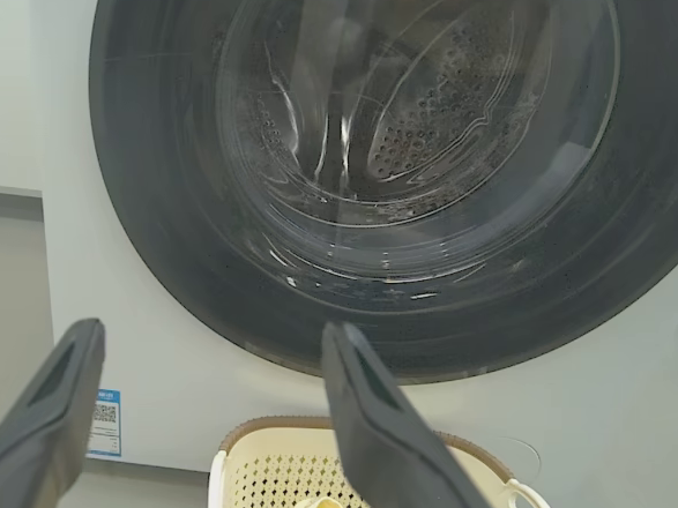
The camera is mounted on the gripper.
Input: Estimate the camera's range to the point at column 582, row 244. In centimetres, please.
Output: 49.4
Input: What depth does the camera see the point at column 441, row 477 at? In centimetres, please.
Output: 7.6
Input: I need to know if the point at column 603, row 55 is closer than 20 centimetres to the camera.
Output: Nope
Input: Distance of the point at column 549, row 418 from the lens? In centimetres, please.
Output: 62.3
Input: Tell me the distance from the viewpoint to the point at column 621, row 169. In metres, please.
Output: 0.473
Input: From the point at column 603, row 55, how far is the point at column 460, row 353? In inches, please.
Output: 10.0
